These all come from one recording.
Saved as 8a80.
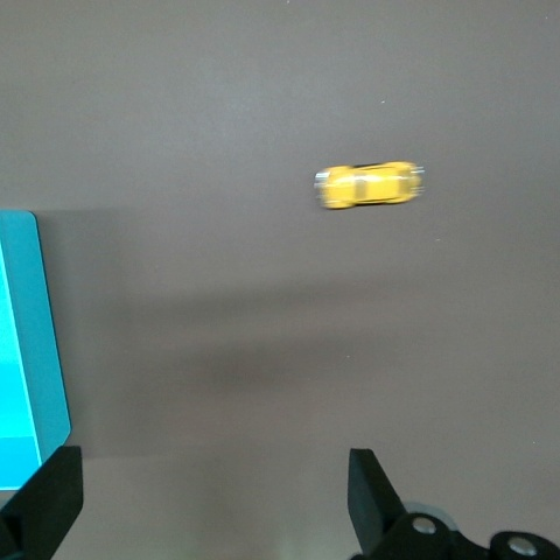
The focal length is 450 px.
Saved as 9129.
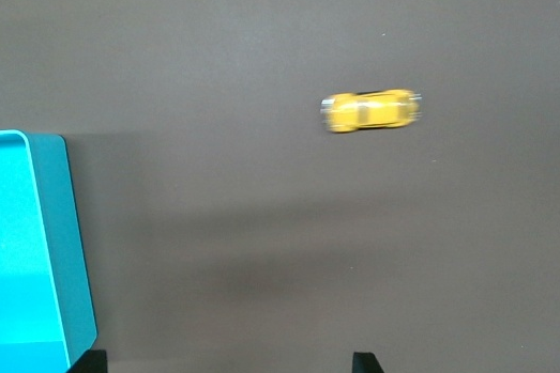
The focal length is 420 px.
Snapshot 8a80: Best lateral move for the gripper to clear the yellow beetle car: left.
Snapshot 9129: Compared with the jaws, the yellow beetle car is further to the right in the image.
